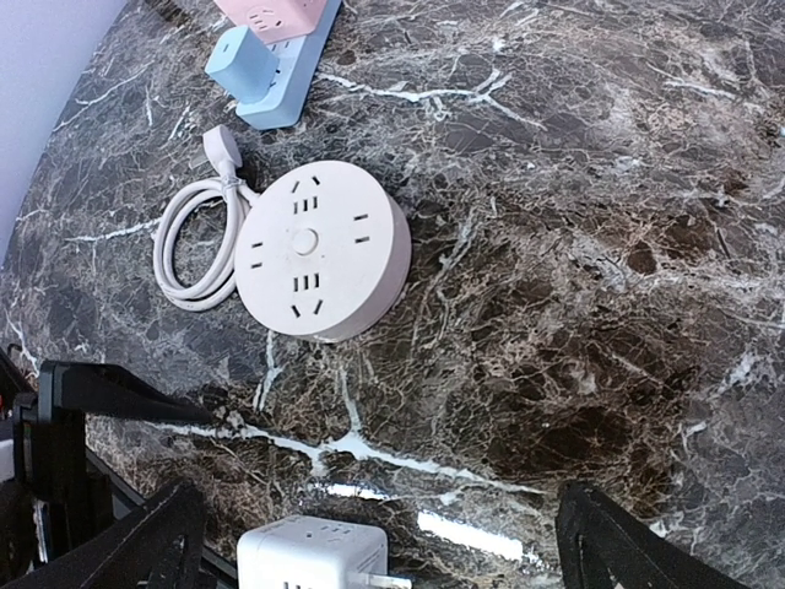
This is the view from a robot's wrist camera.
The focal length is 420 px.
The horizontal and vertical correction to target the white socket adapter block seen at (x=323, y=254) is 1.2 inches to the left and 0.5 inches up.
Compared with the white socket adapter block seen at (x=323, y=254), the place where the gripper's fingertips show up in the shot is lower.
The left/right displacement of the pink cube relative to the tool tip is 3.1 inches to the left.
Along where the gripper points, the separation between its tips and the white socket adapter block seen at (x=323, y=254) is 5.6 inches.
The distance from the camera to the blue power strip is 9.4 inches.
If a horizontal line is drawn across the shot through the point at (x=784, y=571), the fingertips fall above it.
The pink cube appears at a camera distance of 10.1 inches.
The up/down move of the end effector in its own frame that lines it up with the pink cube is 6.2 inches up.
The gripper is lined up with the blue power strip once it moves 3.7 inches to the left and 4.9 inches up.
